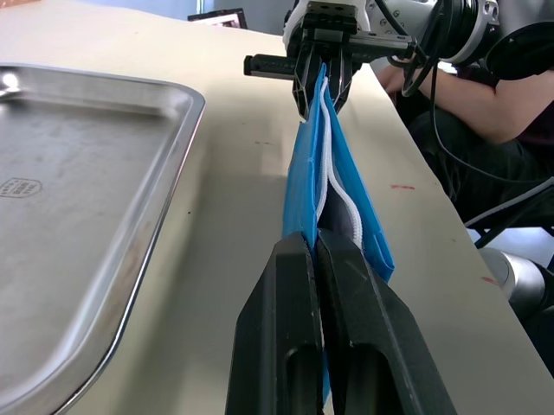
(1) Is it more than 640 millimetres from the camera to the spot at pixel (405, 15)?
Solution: No.
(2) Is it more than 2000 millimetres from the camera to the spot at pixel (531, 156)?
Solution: No.
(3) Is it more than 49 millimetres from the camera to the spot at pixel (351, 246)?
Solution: Yes.
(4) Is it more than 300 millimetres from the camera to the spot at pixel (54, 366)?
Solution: No.
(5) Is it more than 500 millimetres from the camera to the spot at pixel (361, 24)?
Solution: No.
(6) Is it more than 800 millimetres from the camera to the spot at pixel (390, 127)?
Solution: No.
